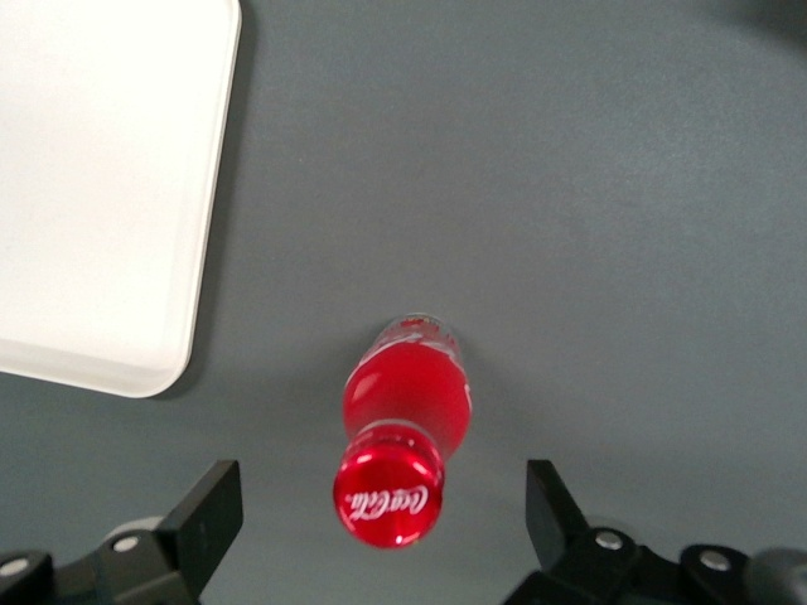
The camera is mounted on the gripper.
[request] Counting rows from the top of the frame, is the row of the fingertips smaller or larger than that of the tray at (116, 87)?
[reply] The row number is larger for the fingertips.
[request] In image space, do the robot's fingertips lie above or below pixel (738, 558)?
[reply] In the camera image, the robot's fingertips are above pixel (738, 558).
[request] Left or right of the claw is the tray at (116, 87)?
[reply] Left, I think.
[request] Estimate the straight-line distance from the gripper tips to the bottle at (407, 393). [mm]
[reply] approx 26 mm
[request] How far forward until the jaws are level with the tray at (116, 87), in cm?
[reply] 16.0 cm along the approach axis.
